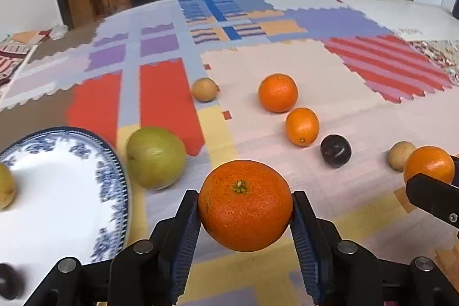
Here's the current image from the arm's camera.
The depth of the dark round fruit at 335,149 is 21 centimeters.
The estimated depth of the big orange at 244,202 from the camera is 10 centimeters.
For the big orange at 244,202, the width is 4 centimeters.
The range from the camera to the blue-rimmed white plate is 18 centimeters.
